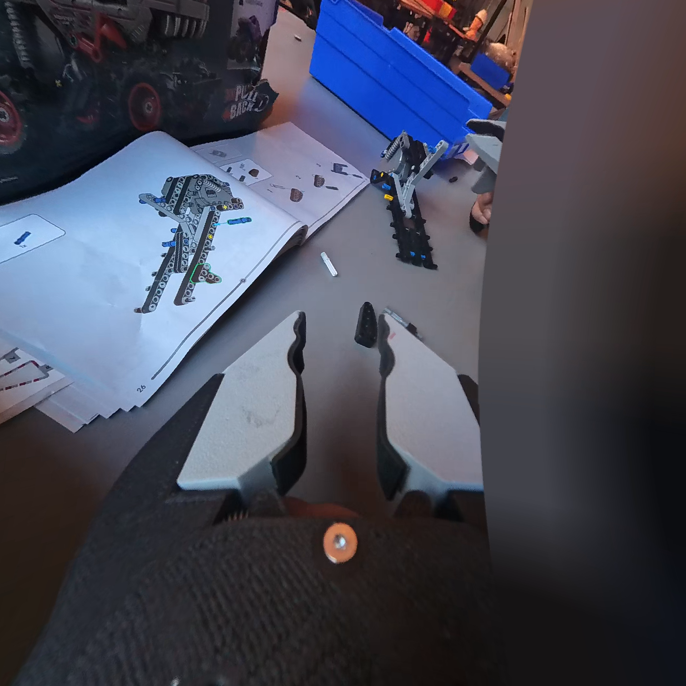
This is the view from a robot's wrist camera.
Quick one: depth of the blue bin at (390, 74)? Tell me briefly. 43.5 centimetres from the camera.
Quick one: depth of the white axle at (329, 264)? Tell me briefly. 24.6 centimetres from the camera.
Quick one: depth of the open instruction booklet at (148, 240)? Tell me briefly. 17.7 centimetres from the camera.
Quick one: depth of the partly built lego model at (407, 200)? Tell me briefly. 33.3 centimetres from the camera.
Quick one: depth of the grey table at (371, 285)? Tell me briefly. 26.2 centimetres from the camera.
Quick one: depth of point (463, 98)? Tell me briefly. 40.5 centimetres from the camera.
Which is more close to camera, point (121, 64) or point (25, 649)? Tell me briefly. That's point (25, 649).
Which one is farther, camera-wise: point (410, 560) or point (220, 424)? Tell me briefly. It's point (220, 424).
